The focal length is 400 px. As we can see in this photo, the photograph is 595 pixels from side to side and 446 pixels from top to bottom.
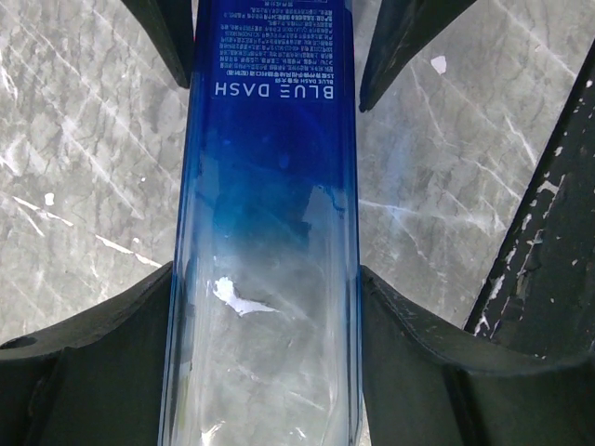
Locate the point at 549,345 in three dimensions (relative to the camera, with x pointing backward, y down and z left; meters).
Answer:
(-0.223, 0.068, -0.140)

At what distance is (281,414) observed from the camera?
118mm

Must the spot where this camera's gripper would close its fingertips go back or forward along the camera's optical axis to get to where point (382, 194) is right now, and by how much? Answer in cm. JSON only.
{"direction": "forward", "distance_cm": 8.1}

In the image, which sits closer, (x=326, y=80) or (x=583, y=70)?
(x=326, y=80)

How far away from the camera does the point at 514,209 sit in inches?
8.93

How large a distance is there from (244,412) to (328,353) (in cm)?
3.0

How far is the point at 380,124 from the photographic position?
9.09 inches

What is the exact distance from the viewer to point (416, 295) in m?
0.229

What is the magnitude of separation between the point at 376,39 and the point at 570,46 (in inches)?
5.71

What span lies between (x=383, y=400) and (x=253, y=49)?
4.75 inches

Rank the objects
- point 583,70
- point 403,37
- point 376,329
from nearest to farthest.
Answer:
point 376,329
point 403,37
point 583,70

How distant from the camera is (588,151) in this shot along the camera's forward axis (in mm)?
225

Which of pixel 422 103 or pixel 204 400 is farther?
pixel 422 103

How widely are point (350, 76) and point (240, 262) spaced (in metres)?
0.077

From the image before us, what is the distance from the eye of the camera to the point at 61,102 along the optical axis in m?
0.240

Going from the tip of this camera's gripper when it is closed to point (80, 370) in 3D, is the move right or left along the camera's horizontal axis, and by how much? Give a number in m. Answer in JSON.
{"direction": "left", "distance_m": 0.029}

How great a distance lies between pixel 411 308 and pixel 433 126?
157mm

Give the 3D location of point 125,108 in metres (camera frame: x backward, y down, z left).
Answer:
(-0.238, -0.069, 0.103)

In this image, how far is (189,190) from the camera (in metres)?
0.130

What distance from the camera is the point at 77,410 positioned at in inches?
2.72

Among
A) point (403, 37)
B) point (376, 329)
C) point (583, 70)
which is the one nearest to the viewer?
point (376, 329)

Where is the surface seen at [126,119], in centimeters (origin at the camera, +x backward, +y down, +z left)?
(-23.8, -6.2, 10.3)

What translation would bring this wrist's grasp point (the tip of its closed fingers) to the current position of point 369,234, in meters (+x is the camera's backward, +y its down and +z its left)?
(-0.081, -0.012, -0.051)

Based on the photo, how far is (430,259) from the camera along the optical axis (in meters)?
0.228

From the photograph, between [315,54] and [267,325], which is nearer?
[267,325]

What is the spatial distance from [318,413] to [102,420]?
0.204 feet

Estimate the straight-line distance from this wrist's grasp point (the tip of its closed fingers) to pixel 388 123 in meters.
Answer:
0.127
